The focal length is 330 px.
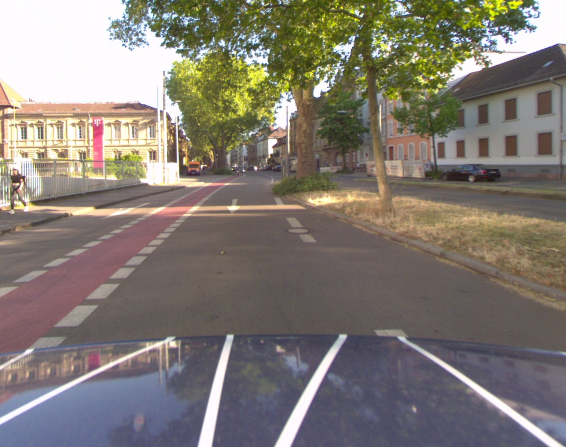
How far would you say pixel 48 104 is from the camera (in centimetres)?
4776

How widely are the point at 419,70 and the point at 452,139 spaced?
36143 mm

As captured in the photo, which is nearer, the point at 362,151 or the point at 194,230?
the point at 194,230

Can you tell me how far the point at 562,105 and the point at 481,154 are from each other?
26.8 ft

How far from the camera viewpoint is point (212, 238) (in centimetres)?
769

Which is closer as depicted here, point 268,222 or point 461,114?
point 268,222

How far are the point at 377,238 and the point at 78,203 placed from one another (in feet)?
44.3

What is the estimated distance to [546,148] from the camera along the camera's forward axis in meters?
29.7

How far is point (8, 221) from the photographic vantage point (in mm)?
9696

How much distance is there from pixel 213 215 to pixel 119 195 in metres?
10.5

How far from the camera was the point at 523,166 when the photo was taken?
3181 centimetres

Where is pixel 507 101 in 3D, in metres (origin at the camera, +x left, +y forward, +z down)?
(-19.70, 32.02, -11.10)

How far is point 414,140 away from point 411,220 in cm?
3999

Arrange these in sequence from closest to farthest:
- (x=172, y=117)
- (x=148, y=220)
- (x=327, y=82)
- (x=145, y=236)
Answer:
(x=145, y=236), (x=327, y=82), (x=148, y=220), (x=172, y=117)

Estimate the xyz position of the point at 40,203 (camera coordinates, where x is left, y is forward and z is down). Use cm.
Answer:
(1059, 1315, -75)

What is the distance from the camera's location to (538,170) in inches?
1203

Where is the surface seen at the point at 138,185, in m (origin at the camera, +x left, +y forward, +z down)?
(11.19, 24.19, -2.79)

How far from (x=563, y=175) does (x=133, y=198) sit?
31425mm

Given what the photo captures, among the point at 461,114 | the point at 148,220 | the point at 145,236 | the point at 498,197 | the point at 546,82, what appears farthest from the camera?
the point at 461,114

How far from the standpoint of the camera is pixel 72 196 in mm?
15614

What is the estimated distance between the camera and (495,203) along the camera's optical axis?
14591 mm

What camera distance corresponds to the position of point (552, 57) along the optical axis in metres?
30.8

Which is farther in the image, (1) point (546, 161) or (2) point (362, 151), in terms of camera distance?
(2) point (362, 151)
